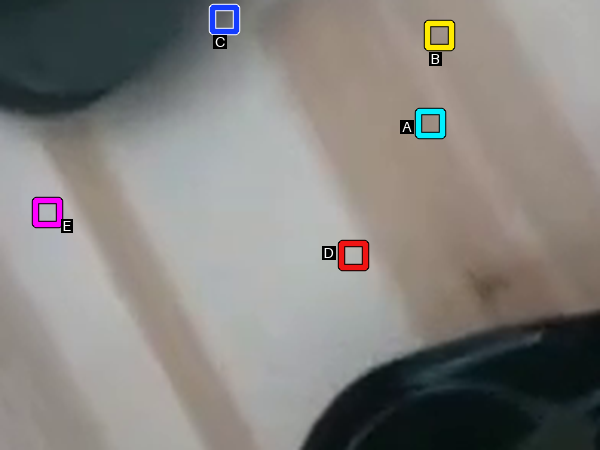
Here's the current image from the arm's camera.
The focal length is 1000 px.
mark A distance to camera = 0.171 m
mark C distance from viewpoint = 0.184 m
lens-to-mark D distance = 0.177 m
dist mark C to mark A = 0.041 m
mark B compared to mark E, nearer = Mark B
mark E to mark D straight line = 0.059 m
